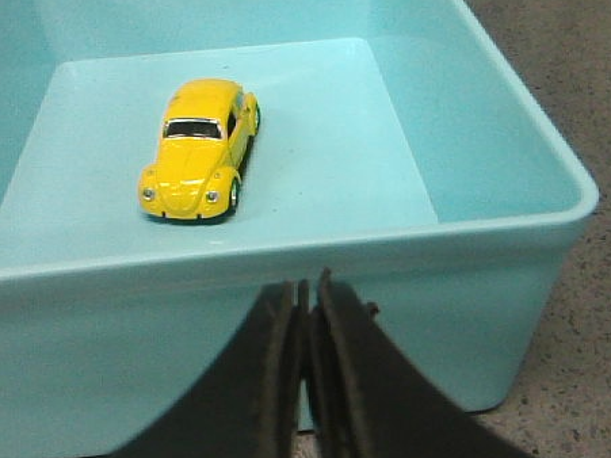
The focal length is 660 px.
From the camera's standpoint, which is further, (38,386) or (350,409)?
(38,386)

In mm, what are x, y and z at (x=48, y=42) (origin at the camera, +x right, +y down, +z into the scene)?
(-174, -126, 441)

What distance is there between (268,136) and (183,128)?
6.6cm

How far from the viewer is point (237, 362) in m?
0.091

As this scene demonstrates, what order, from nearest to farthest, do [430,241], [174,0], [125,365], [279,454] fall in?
[279,454] → [430,241] → [125,365] → [174,0]

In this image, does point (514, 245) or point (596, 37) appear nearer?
point (514, 245)

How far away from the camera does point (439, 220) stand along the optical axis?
32.4cm

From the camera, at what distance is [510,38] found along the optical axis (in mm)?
466

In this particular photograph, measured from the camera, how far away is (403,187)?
344mm

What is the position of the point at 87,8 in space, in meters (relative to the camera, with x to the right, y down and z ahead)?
(-0.145, -0.147, 0.434)

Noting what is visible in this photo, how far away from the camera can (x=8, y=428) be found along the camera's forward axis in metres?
0.222

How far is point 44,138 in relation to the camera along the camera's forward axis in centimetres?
39.0

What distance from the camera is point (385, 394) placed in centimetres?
8.1

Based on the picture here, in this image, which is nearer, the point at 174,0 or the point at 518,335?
the point at 518,335

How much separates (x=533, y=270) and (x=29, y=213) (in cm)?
25.5

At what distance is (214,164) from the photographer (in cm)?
32.4

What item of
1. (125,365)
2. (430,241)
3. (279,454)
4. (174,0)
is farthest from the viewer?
(174,0)

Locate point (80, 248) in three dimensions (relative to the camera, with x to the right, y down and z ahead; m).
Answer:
(-0.107, 0.009, 0.320)

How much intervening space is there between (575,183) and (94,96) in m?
0.324

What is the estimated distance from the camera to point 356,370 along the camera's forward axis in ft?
0.286

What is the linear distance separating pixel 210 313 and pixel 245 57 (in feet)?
0.984

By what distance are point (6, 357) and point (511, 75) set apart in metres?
0.185

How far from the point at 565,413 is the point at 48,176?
0.277 m
